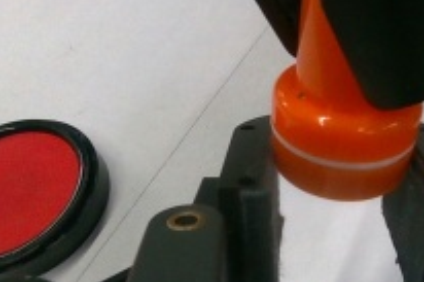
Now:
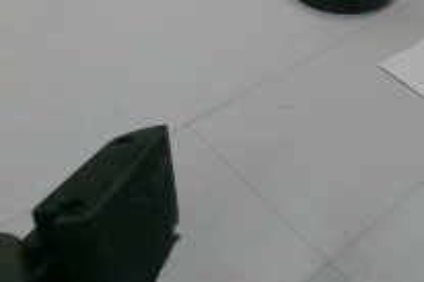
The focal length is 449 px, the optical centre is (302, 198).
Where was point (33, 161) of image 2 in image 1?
out of view
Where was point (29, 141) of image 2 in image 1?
out of view
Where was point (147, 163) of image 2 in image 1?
on the gripper
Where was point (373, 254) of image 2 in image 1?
out of view
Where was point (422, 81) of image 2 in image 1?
out of view
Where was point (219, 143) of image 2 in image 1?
out of view
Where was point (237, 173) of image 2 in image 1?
out of view
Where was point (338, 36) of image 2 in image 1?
out of view
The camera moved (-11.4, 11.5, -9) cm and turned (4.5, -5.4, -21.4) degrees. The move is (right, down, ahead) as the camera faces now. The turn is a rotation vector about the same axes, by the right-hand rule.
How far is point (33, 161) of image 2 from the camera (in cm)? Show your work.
Same point in image 1: out of view, so can't triangulate
Depth by eye ≈ 18.5 cm
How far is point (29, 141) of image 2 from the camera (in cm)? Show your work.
Same point in image 1: out of view, so can't triangulate
Depth by eye ≈ 19.1 cm
